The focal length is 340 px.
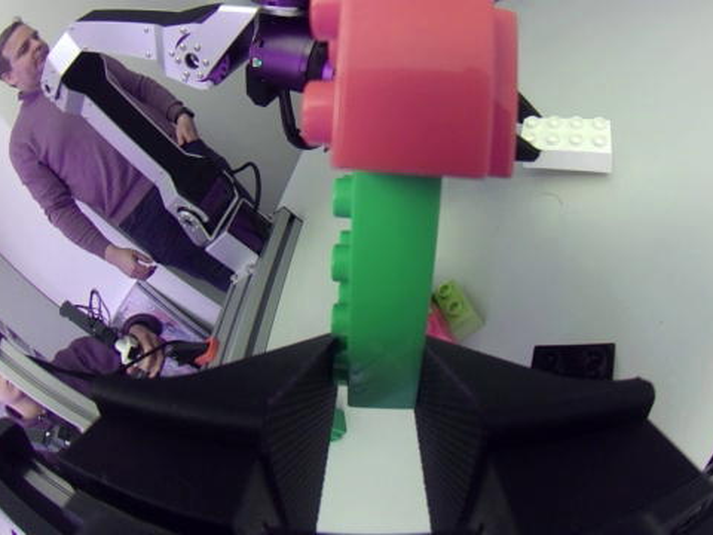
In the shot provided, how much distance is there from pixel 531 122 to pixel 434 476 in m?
0.211

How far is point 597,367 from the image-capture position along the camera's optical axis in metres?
0.084

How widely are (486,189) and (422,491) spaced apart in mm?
227

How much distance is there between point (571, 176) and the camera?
20.1 cm

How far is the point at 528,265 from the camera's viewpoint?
0.633ft

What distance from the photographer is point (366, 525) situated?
0.161 meters

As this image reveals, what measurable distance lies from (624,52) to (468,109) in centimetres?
34.6

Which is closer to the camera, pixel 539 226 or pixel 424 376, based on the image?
pixel 424 376

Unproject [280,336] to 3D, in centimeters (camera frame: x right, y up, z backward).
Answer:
(-8.3, -7.4, -35.3)

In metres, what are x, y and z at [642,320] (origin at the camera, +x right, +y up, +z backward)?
(0.140, -0.029, -0.122)

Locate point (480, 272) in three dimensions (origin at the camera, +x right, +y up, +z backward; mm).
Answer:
(83, -4, -218)

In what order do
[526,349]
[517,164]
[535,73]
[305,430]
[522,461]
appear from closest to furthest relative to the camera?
1. [522,461]
2. [305,430]
3. [526,349]
4. [517,164]
5. [535,73]

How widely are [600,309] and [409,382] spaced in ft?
0.397

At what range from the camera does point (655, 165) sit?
14.9 cm

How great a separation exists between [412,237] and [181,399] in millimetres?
61

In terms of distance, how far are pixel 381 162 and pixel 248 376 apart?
0.169ft

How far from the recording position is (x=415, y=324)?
0.089 meters

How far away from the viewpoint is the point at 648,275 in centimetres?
12.9

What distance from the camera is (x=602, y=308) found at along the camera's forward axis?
5.61 inches

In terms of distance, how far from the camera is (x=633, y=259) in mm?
140

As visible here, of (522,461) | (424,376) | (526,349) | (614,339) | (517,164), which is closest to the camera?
(522,461)

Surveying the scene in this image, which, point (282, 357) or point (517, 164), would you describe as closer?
point (282, 357)

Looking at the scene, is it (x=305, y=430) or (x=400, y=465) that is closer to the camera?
(x=305, y=430)
